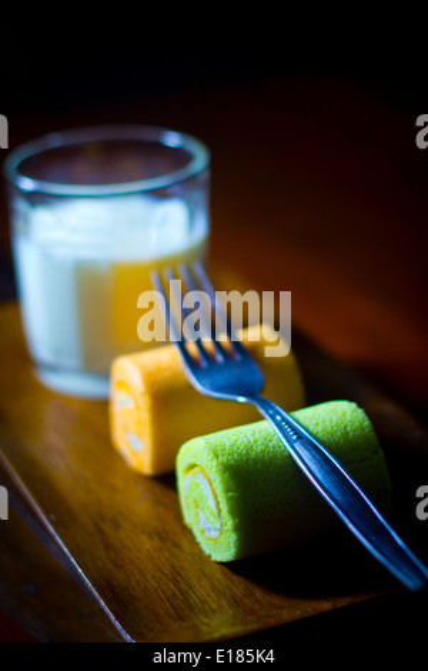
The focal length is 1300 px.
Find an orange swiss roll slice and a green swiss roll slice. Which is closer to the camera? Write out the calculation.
Orange swiss roll slice: at (183, 407), depth ≈ 43.9 cm
Green swiss roll slice: at (271, 481), depth ≈ 39.6 cm
Depths: 39.6 < 43.9
Closer: green swiss roll slice
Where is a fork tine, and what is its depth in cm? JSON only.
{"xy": [171, 320], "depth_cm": 46.4}
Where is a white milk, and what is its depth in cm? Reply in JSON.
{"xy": [94, 271], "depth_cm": 48.7}
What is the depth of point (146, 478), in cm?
44.6
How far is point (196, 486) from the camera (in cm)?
40.8
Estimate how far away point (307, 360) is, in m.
0.514
